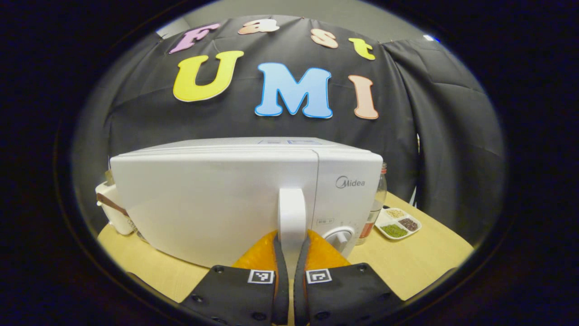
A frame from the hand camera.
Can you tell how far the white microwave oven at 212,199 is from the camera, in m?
Around 0.122 m
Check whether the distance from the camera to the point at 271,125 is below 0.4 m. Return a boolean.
False
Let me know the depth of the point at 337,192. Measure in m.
Around 0.131 m
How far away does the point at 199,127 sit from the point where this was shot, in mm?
Around 502 mm
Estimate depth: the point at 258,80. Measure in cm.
Around 53.3 cm
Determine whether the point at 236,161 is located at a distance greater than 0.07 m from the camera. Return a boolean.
True
